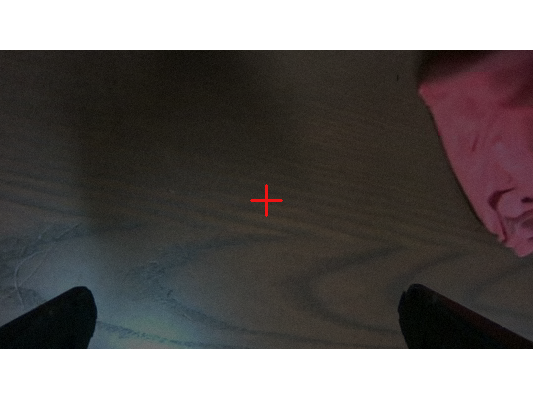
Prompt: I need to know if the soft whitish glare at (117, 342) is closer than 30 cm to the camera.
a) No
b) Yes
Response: b

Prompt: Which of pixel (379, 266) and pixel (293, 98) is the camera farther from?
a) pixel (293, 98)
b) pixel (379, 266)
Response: b

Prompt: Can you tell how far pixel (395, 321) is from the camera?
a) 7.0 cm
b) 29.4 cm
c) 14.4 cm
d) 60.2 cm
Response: b

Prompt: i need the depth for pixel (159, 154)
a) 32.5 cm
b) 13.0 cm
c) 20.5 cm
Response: c

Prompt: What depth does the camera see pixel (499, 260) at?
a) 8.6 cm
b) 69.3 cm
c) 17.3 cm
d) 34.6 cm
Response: d

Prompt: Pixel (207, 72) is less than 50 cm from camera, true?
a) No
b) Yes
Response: b

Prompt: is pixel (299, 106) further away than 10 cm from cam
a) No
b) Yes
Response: b

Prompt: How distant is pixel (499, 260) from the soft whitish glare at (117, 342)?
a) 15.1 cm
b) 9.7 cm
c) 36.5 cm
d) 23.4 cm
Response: c

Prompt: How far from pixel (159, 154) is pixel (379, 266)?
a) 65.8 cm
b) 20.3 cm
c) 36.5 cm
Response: b

